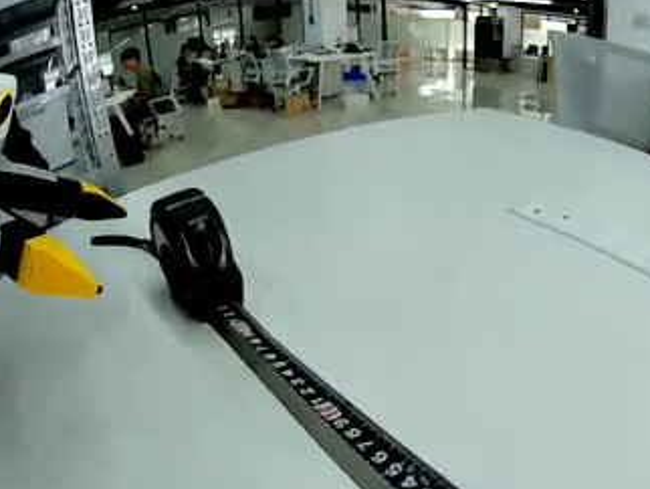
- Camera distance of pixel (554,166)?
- Approximately 23.5 inches
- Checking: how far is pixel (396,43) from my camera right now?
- Approximately 192.4 inches
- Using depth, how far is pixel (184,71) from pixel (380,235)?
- Approximately 223.7 inches
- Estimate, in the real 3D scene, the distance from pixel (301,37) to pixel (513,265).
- Approximately 231.2 inches
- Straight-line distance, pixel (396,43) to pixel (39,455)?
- Approximately 216.1 inches
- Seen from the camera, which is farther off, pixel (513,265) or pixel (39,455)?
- Pixel (513,265)
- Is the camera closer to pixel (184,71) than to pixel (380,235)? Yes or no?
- No
